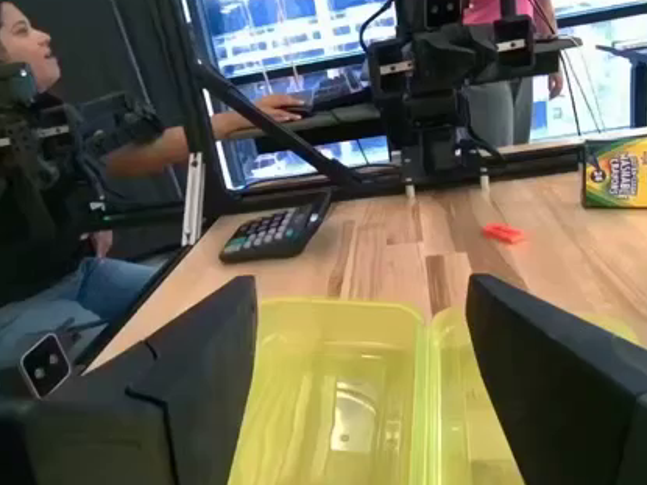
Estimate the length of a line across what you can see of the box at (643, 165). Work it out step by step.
Real size ≈ 7.7 cm
Edge pixels: (643, 138), (643, 206)
Size in pixels = 206 − 138 = 68 px
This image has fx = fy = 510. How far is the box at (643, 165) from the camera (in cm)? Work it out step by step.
Distance from the camera = focal length × real size ÷ size in pixels = 510 × 7.7 ÷ 68 = 57.8 cm
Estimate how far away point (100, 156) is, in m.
0.907
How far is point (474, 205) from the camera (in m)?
0.676
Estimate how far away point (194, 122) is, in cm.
77.2
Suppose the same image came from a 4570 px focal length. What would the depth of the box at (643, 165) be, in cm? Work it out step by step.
Distance from the camera = focal length × real size ÷ size in pixels = 4570 × 7.7 ÷ 68 = 517.5 cm
